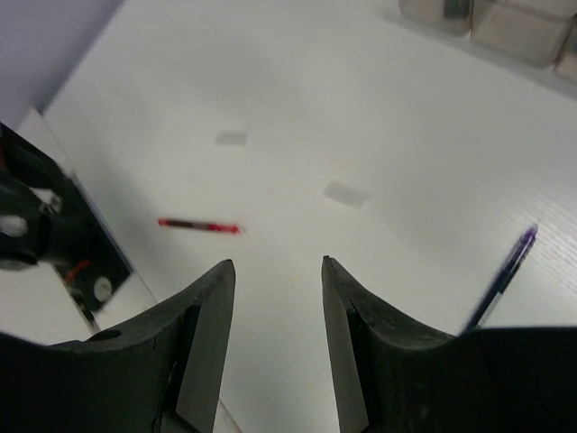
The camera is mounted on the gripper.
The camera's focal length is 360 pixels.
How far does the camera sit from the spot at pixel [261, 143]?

39.0 cm

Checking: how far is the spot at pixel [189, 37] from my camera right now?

46.4 cm

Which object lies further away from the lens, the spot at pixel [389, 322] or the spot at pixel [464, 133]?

The spot at pixel [464, 133]

